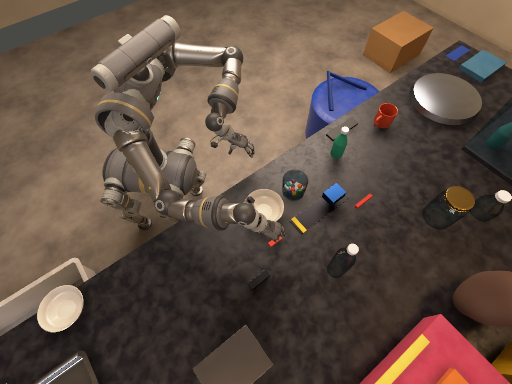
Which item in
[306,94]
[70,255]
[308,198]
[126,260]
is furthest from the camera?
[306,94]

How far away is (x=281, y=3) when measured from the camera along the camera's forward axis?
11.333 feet

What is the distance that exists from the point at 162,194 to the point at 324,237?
26.32 inches

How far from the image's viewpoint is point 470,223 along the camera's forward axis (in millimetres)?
1257

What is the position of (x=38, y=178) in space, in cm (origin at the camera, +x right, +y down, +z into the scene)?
(-170.4, -10.6, 232.3)

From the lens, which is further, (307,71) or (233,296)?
(307,71)

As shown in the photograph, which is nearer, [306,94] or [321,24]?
[306,94]

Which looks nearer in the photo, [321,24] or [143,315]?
[143,315]

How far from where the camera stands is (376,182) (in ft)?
4.465

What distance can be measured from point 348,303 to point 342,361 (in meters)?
0.194

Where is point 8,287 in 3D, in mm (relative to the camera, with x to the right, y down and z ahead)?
(-1601, 618, 1919)

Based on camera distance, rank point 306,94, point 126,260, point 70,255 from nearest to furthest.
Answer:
1. point 126,260
2. point 70,255
3. point 306,94

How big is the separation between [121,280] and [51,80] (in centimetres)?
265.6

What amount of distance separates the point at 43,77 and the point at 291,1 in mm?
2786

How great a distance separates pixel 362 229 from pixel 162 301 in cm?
85.2

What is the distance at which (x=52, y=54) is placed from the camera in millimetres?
3059

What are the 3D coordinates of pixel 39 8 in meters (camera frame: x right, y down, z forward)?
(-2.460, -2.085, 3.371)

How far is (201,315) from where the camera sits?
109.5cm

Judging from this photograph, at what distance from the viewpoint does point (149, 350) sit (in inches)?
41.00

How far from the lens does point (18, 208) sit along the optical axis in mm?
2197

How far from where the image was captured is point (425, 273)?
115.8 cm

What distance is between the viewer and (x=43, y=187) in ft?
7.488

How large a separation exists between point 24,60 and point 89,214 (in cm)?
207.1
